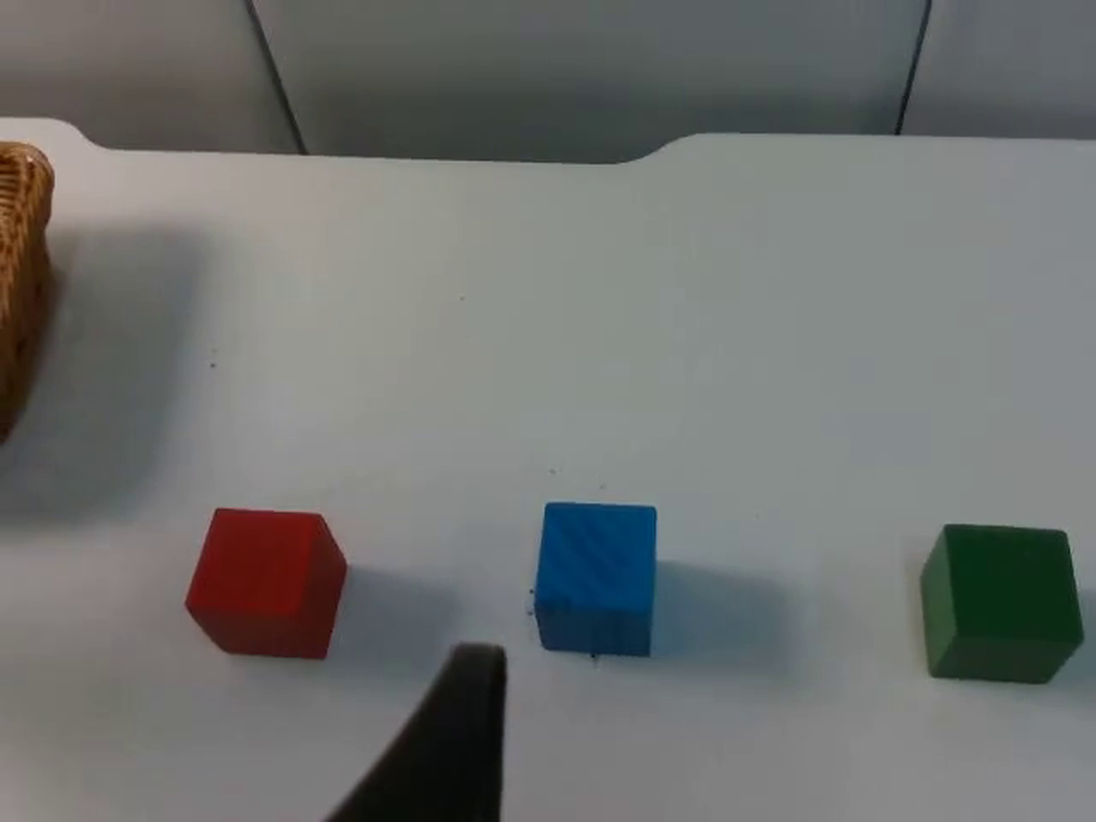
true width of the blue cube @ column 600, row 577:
1.9 in
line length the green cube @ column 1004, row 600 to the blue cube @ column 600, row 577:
6.3 in
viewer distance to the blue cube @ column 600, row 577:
17.1 in
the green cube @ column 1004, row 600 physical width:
2.5 in
